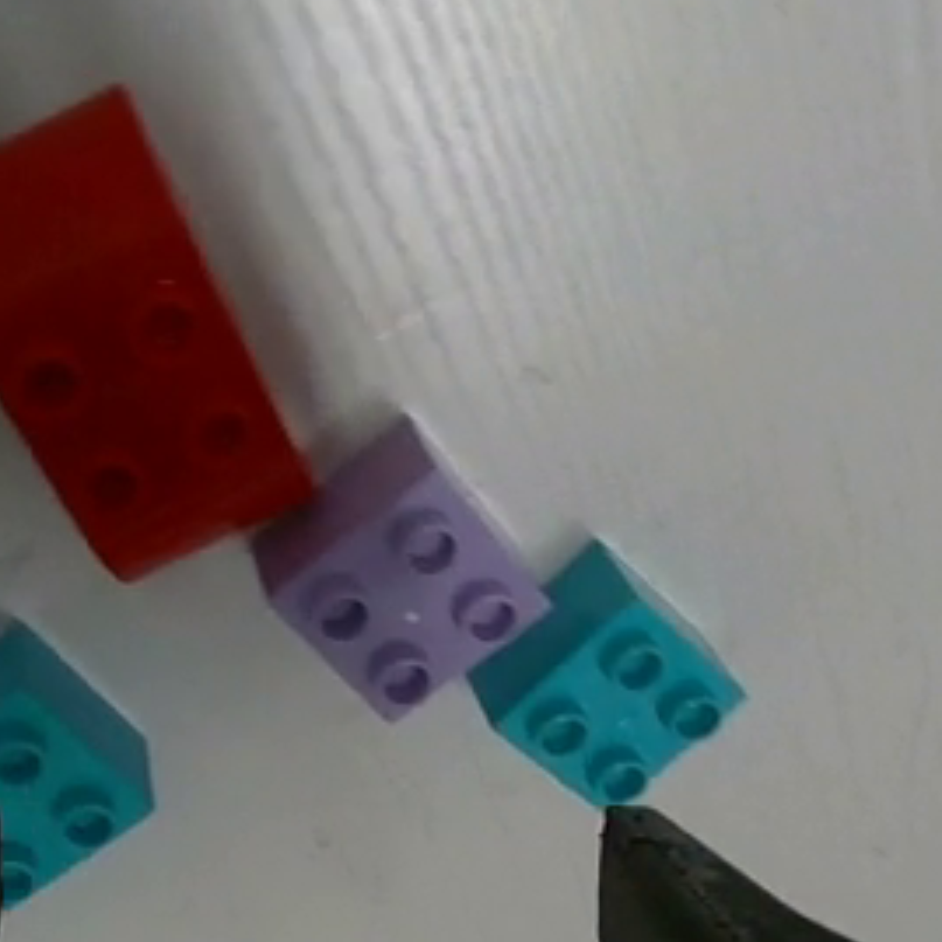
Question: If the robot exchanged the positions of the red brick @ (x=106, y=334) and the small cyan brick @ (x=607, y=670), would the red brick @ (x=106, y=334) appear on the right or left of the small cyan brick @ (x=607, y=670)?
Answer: right

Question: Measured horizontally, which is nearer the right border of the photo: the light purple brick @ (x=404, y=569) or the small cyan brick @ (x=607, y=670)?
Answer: the small cyan brick

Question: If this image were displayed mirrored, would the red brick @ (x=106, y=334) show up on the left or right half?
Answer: right

